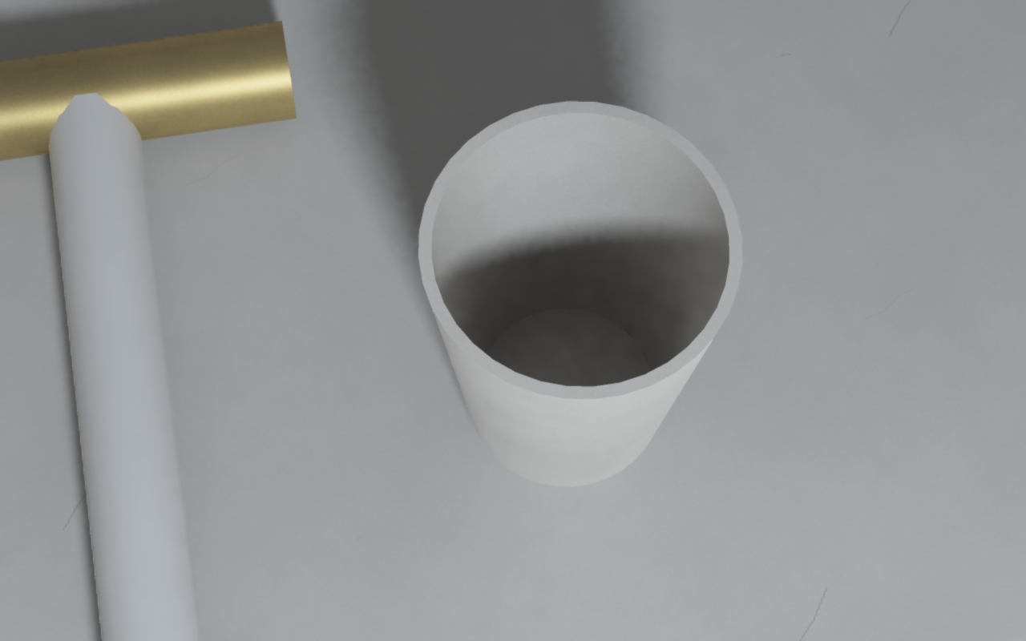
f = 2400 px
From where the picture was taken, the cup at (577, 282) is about 633 millimeters away.
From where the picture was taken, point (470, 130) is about 670 millimeters away.
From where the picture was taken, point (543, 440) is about 581 millimeters away.
